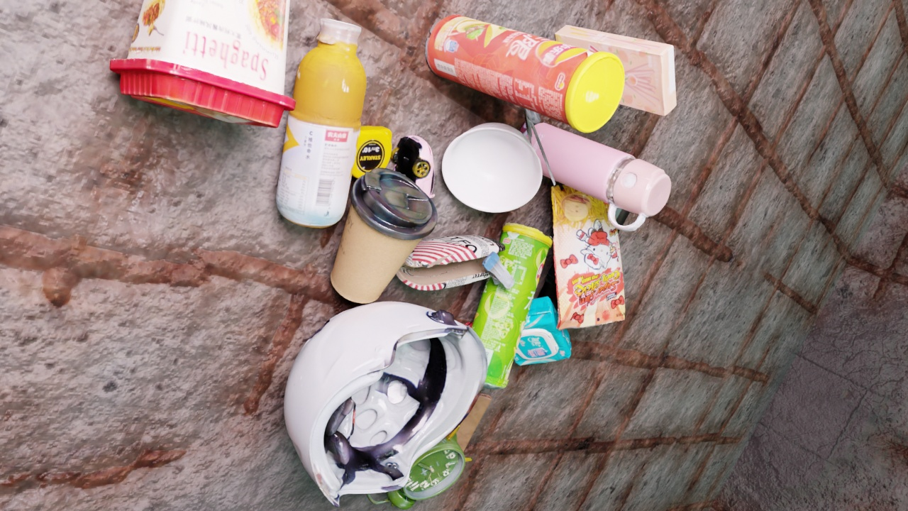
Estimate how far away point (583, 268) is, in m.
0.974
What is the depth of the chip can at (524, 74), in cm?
64.6
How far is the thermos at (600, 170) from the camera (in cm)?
82.3
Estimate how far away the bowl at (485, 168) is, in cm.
78.2
